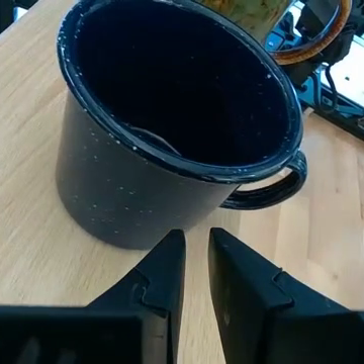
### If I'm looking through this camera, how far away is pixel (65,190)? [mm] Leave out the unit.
159

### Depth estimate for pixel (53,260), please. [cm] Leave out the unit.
15.8

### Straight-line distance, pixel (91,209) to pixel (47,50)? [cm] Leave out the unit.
14.4

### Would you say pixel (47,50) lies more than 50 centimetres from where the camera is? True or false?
false

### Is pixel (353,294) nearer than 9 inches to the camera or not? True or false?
false

